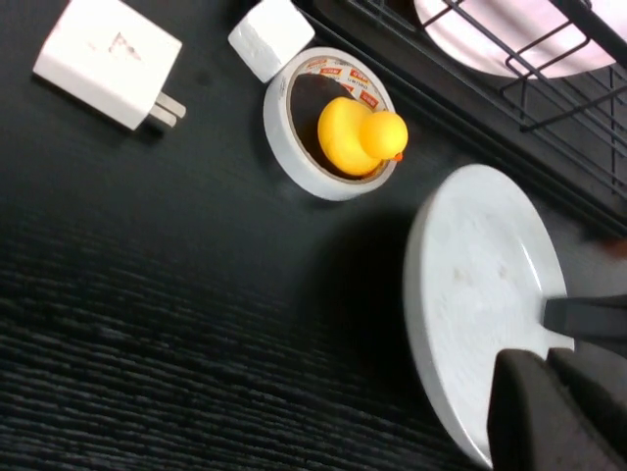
More than 80cm between the camera and the surface at <584, 334>?
no
how far away is the surface at <203, 416> from the camera in this shot
Roughly is fine.
Roughly 29cm from the viewpoint.
Camera-wise, the plate at pixel <481, 284> or the surface at <58, 402>, which is closer?
The surface at <58, 402>, I think.
Which is the more faraway one, the surface at <606, 409> or the surface at <425, 93>?
That's the surface at <425, 93>.
Let me check the distance from the surface at <584, 334> to the plate at pixel <481, 284>. Roughly is fine.
Roughly 8cm.
Depth reading at the surface at <508, 52>? Roughly is fine.
42cm, roughly.
